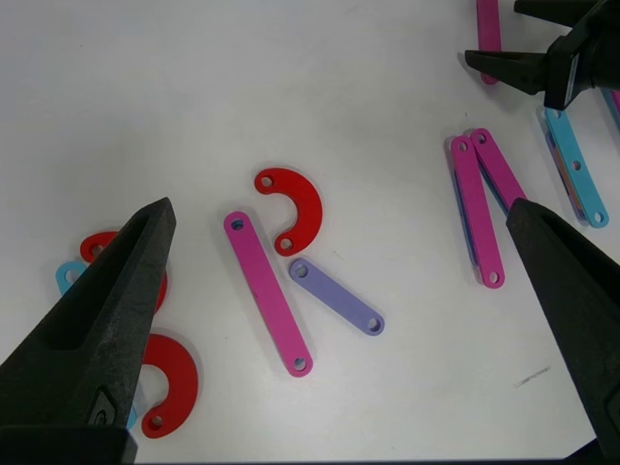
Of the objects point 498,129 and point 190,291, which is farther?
point 498,129

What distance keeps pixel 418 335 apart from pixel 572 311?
0.263 meters

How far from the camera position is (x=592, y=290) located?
0.285 feet

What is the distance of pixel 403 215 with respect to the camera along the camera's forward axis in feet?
1.166

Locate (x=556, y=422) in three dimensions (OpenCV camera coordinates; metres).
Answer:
(0.209, 0.161, 0.363)

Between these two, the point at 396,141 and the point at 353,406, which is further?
the point at 396,141

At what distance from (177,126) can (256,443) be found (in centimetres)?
24.3

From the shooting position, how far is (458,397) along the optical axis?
0.348m

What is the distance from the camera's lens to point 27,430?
0.200 ft

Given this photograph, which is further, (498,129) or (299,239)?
(498,129)

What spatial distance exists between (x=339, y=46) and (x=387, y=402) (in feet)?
0.961

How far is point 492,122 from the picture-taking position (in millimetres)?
382

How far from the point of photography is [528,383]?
14.25 inches

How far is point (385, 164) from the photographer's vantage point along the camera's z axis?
357 millimetres

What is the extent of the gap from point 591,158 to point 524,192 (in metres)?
0.082

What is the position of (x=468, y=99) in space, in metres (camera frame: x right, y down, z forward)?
(0.141, -0.117, 0.379)

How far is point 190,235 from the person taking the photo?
12.62 inches

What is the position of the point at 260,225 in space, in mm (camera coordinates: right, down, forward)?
(-38, -5, 332)

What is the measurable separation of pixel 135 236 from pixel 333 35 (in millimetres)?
312

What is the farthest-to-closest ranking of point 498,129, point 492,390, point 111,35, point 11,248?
1. point 498,129
2. point 492,390
3. point 111,35
4. point 11,248

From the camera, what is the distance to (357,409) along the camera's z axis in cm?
33.1

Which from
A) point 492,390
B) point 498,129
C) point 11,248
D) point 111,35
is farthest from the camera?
point 498,129

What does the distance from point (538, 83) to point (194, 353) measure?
331 mm
